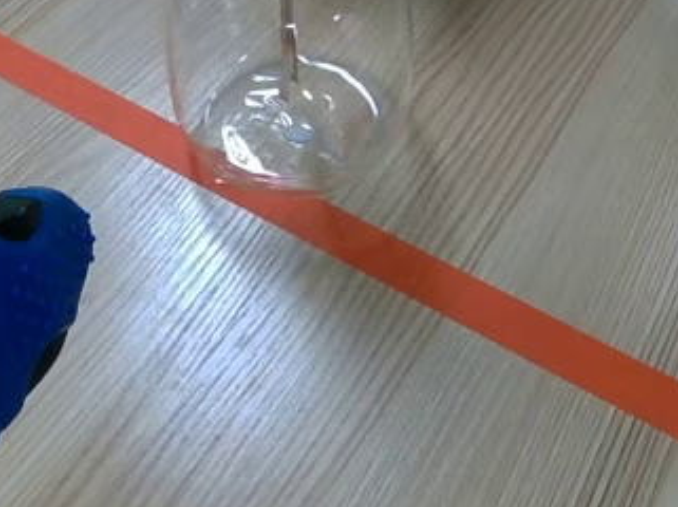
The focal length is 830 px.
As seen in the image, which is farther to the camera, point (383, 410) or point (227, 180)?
point (227, 180)

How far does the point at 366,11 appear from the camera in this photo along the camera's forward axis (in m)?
0.28

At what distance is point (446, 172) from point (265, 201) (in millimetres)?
74

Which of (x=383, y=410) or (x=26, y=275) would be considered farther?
(x=383, y=410)

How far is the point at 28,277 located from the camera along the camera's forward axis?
98mm

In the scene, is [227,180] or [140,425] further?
[227,180]

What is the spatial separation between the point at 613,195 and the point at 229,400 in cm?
17.0

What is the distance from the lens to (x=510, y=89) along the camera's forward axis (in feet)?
1.18

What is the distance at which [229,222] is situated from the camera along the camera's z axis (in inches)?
12.79

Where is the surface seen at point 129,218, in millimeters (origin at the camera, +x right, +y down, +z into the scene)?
(-82, -14, 326)

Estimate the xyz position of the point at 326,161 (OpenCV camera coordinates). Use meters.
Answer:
(-0.005, -0.036, 0.320)

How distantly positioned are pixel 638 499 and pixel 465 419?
0.06 meters

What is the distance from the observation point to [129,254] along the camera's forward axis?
0.32 meters

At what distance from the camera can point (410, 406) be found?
285 mm

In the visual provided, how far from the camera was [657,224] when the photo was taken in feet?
1.05

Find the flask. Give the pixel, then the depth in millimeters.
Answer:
(286, 28), 276 millimeters

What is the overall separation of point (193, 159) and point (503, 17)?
0.16 metres

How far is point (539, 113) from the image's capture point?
0.35 metres
